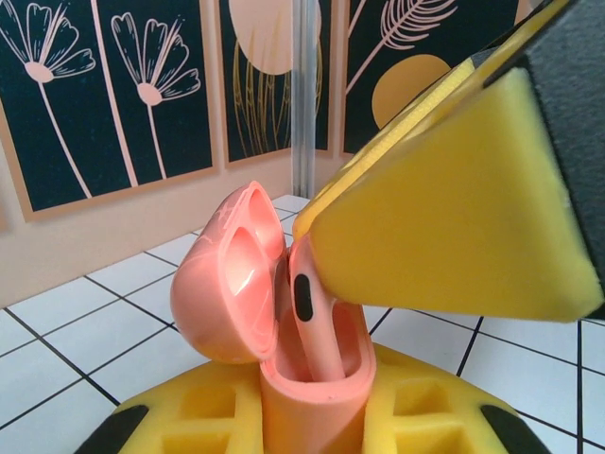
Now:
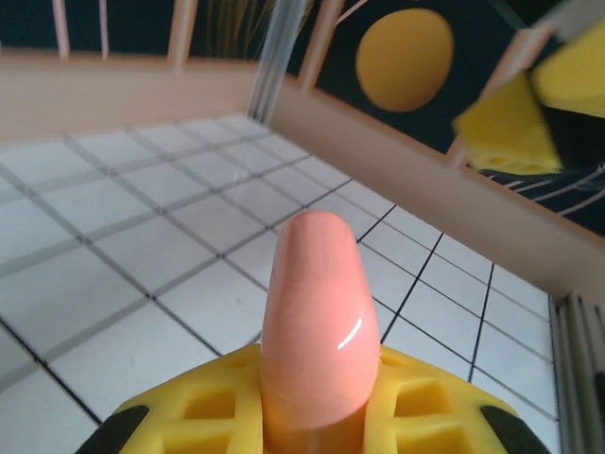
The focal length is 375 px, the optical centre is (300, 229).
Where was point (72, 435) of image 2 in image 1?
out of view
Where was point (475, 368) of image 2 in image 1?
[585, 369]
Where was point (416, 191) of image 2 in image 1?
hidden
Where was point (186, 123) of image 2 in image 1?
hidden
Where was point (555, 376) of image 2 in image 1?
out of view
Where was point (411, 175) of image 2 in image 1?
hidden
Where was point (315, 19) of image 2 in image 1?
[327, 97]
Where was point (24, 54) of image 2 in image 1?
[107, 195]
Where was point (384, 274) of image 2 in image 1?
hidden
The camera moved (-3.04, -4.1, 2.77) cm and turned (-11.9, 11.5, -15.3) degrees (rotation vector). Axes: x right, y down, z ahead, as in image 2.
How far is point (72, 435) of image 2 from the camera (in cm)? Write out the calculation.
Same point in image 1: out of view, so can't triangulate
Depth by eye: about 24.3 cm
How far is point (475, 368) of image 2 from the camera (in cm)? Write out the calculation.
Same point in image 1: (585, 369)
Lens distortion: small
Without the rotation = (585, 369) rotated by (11.9, -11.5, 15.3) degrees = (440, 325)
Shift in y = 325 - 368 = -43 px
Pixels from centre = 325 - 229 = 96 px
Depth = (focal length * move down - pixels from centre * move ahead) / shift = (375 * (-4.1) - 96 * 2.77) / (-43) = (-1537.5 - 265.92) / (-43) = -1803.42 / (-43) = 41.9 cm
